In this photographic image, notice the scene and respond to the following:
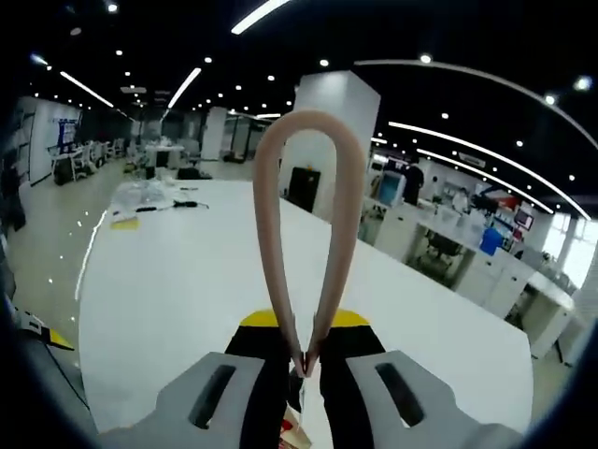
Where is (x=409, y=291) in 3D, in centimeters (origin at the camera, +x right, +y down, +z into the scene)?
(39.9, 26.7, 63.7)

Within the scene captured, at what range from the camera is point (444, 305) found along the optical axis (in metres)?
0.566

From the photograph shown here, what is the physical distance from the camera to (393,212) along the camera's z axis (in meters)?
2.082

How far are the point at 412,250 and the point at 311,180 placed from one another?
65.79 inches

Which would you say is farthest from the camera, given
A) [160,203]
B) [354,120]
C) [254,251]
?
[354,120]

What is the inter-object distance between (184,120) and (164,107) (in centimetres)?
87.6

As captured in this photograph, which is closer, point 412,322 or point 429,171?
point 412,322

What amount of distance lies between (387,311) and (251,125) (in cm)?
614.4

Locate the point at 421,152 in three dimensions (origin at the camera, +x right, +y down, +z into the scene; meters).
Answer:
(3.597, -2.081, 5.019)

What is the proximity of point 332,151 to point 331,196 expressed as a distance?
2.199 feet

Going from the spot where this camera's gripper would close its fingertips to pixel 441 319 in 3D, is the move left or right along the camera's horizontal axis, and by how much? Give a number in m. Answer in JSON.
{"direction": "right", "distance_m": 0.455}

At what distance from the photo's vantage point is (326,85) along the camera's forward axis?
102.47 inches

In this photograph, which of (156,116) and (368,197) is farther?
(156,116)

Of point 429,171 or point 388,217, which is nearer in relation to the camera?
point 388,217

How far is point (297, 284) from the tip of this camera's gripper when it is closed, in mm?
467

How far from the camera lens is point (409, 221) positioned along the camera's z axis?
1956 millimetres

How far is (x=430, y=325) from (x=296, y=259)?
52.2cm

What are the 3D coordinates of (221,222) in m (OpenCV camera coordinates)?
(-0.372, 0.008, 0.850)

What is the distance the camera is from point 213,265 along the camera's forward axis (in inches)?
21.90

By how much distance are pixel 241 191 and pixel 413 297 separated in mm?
1271

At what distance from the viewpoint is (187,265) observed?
517 millimetres

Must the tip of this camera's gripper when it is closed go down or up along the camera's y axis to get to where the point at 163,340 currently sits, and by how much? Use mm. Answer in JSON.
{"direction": "down", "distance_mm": 187}

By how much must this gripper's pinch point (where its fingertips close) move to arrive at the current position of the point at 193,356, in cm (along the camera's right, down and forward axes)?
(-22.1, 20.6, 14.1)

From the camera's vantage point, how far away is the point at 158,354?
0.772 feet

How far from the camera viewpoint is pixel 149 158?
12.836 feet

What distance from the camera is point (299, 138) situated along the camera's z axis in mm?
3064

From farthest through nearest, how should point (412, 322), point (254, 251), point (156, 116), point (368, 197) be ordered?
point (156, 116)
point (368, 197)
point (254, 251)
point (412, 322)
